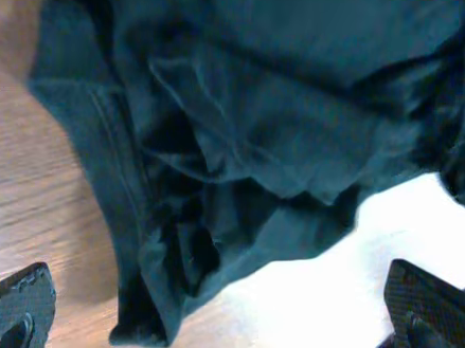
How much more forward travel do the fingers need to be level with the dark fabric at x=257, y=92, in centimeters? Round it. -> around 7 cm
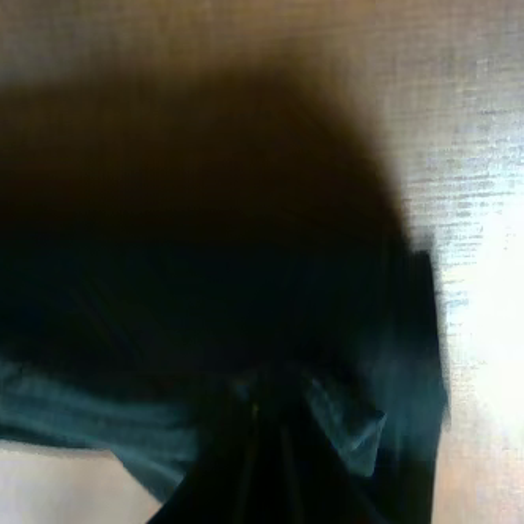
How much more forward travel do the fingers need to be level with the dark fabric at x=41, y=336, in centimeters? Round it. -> around 7 cm
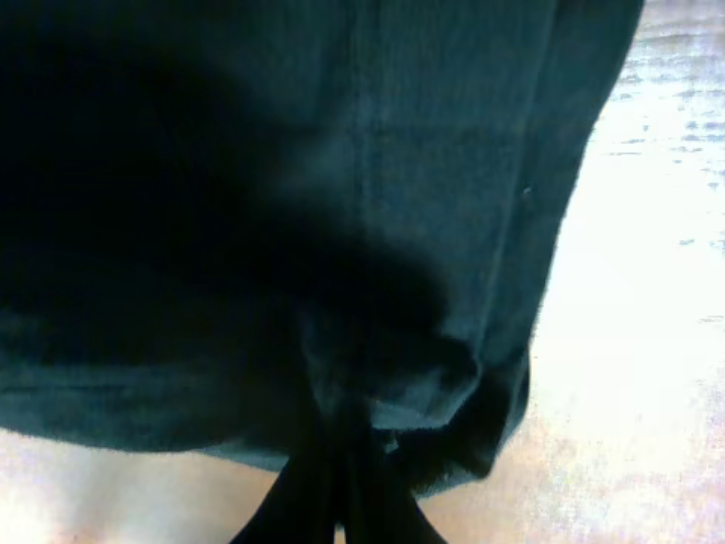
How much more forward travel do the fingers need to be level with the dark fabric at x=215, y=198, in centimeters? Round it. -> around 3 cm
